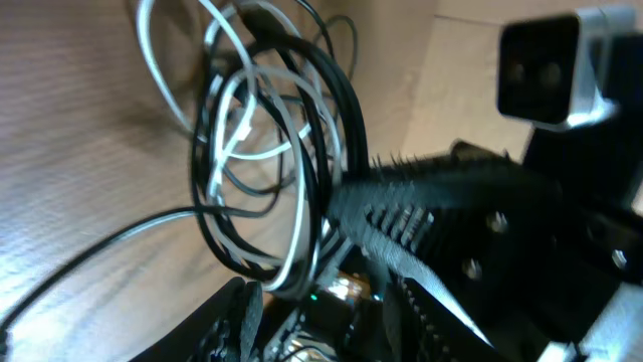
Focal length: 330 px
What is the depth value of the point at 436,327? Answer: 0.066 m
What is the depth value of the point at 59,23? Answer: 0.131 m
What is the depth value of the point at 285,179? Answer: 0.344 m
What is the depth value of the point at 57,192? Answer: 0.150 m
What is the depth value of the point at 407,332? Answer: 0.084 m
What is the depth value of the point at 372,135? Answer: 0.585 m
